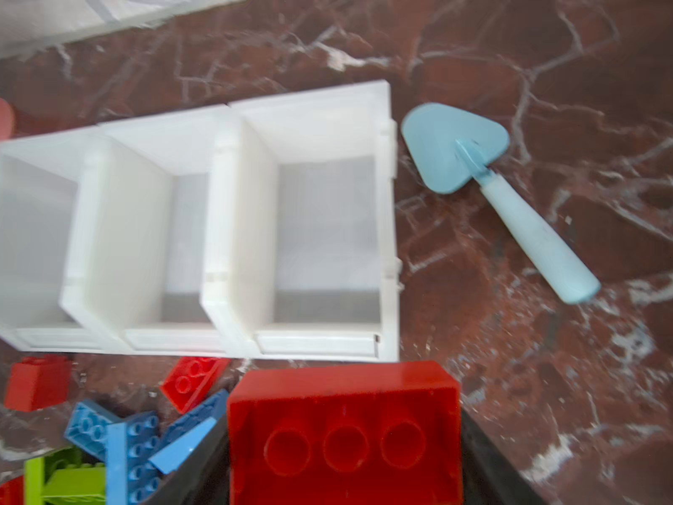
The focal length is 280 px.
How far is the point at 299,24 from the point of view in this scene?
31.7 cm

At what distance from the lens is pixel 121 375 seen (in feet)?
0.956

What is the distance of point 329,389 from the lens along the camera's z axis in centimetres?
7.3

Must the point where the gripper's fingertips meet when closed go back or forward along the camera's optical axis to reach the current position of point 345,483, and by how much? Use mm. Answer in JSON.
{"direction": "back", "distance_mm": 22}

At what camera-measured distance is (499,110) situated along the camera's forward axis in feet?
0.829

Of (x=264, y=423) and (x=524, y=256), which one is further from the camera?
(x=524, y=256)

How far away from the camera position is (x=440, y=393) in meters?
0.072

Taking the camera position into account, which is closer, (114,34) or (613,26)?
(613,26)

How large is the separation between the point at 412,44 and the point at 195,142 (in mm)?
226

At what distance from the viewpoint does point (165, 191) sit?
11.73 inches

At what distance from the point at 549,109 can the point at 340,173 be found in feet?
0.621

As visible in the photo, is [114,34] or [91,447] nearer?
[91,447]

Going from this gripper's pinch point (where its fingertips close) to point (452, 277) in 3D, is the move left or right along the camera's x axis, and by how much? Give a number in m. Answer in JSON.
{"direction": "right", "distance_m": 0.097}

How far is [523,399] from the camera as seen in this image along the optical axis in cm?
21.1

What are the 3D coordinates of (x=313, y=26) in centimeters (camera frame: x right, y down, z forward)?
(-2.4, -23.1, 31.2)

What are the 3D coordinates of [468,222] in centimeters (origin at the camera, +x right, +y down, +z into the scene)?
(11.4, -2.4, 24.2)

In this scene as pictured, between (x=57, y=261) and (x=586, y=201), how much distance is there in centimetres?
50.6

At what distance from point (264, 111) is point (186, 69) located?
20.7 centimetres

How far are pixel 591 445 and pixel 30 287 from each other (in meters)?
0.499

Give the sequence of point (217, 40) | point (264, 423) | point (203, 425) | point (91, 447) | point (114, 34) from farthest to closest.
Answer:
point (114, 34)
point (217, 40)
point (91, 447)
point (203, 425)
point (264, 423)

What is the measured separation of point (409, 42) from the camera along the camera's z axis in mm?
284

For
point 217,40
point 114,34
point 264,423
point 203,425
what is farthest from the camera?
point 114,34

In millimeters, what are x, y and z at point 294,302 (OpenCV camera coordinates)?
(-38, 43, 258)

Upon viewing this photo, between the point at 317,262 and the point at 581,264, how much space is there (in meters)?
0.201

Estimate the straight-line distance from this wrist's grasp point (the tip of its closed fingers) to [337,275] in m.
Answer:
0.164

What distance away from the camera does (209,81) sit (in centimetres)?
33.1

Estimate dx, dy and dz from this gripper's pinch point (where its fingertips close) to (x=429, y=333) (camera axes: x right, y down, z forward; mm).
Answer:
(76, 12, 139)
